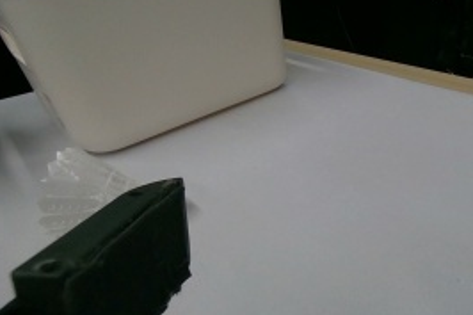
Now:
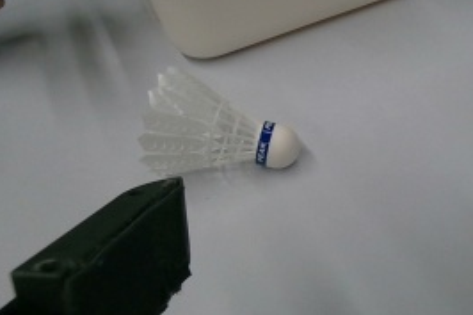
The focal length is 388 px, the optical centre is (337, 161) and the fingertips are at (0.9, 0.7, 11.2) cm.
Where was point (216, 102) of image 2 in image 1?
[108, 170]
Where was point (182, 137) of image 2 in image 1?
[78, 199]
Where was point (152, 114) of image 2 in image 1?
[50, 181]
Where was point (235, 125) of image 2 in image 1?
[126, 186]
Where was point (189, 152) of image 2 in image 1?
[85, 210]
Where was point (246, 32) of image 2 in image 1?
[141, 126]
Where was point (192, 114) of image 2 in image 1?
[87, 179]
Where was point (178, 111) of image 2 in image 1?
[75, 177]
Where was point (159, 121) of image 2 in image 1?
[57, 187]
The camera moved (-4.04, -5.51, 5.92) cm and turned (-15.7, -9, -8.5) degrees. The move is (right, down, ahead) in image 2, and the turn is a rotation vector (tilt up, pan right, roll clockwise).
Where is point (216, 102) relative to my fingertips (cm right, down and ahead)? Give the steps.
Same point in image 1: (108, 170)
Lens distortion: small
With the camera's turn undone = (108, 170) rotated by (15.7, 9, 8.5) degrees = (185, 36)
Shift in y = 36 - 102 = -66 px
Pixels from centre = 36 - 161 = -125 px
Depth = (focal length × move down - pixels from centre × move ahead) / shift = (388 × (-5.51) - (-125) × 5.92) / (-66) = (-2137.88 - (-740)) / (-66) = -1397.88 / (-66) = 21.2 cm
Right of the camera = (x - centre x) × depth / focal length = (216 - 337) × 21.2 / 388 = -6.6 cm
Down from the camera = (y - centre y) × depth / focal length = (102 - 161) × 21.2 / 388 = -3.2 cm
Offset = (right, down, depth) - fingertips = (-6.6, -3.2, 21.2) - (0.9, 0.7, 11.2) = (-7.5, -3.9, 10.0) cm
Between the fingers? no
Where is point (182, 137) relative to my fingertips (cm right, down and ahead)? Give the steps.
Same point in image 1: (78, 199)
Lens distortion: small
With the camera's turn undone = (78, 199) rotated by (15.7, 9, 8.5) degrees = (159, 61)
Shift in y = 61 - 137 = -76 px
Pixels from centre = 61 - 161 = -100 px
Depth = (focal length × move down - pixels from centre × move ahead) / shift = (388 × (-5.51) - (-100) × 5.92) / (-76) = (-2137.88 - (-592)) / (-76) = -1545.88 / (-76) = 20.3 cm
Right of the camera = (x - centre x) × depth / focal length = (182 - 337) × 20.3 / 388 = -8.1 cm
Down from the camera = (y - centre y) × depth / focal length = (137 - 161) × 20.3 / 388 = -1.3 cm
Offset = (right, down, depth) - fingertips = (-8.1, -1.3, 20.3) - (0.9, 0.7, 11.2) = (-9.0, -2.0, 9.1) cm
Between the fingers? no
